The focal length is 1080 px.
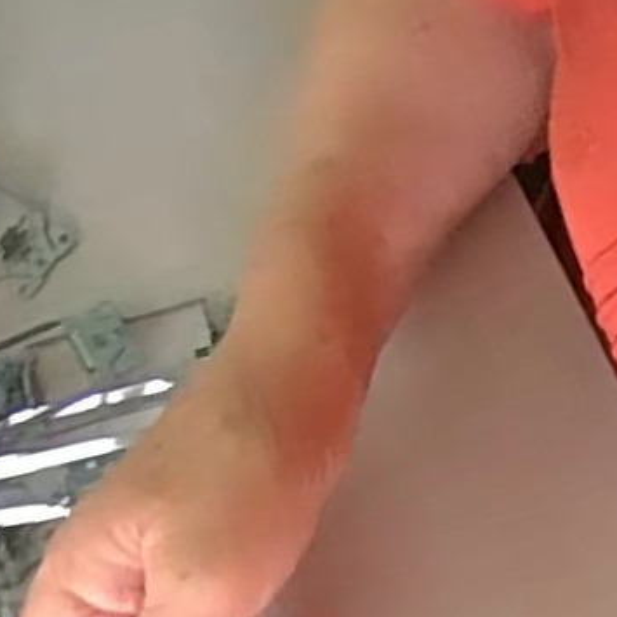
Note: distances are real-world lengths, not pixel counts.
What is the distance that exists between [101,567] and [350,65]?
0.592 feet

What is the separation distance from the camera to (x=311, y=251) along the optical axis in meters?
0.330

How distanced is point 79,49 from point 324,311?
399 mm

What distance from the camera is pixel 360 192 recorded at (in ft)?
1.153

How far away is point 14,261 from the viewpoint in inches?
16.89

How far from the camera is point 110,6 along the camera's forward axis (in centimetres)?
64.0

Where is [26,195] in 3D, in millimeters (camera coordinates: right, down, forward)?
(-115, -47, 444)

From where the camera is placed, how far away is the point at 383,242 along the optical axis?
13.93 inches

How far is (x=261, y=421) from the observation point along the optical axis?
0.302 m

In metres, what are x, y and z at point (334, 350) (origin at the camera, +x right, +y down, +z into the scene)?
(0.008, 0.012, 0.323)

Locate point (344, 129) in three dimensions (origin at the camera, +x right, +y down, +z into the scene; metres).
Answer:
(0.012, -0.061, 0.360)

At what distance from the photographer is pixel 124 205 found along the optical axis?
1.482ft

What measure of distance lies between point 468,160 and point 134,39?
13.62 inches

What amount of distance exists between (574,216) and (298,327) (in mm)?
87

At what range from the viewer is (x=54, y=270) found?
43.1 centimetres

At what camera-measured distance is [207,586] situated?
0.284 m

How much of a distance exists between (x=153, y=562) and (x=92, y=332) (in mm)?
137
